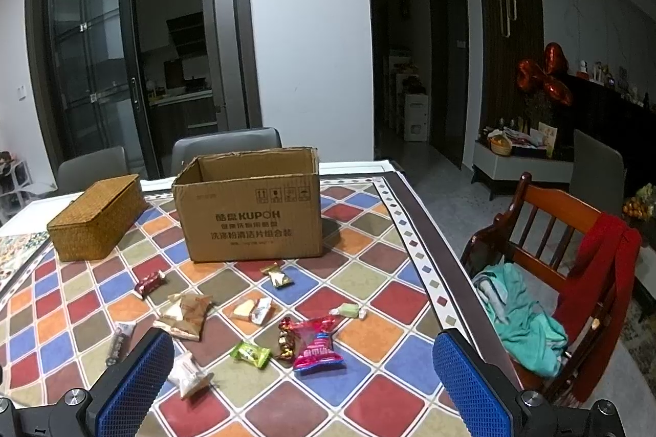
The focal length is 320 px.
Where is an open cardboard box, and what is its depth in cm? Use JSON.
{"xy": [250, 204], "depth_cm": 47.6}
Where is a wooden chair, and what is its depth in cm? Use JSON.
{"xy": [555, 273], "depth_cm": 56.6}
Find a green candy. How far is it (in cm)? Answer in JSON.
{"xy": [252, 353], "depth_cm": 35.9}
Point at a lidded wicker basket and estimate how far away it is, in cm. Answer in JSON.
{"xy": [97, 216], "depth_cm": 55.4}
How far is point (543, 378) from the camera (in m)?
0.48
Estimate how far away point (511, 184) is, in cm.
225.0
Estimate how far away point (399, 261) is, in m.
0.51
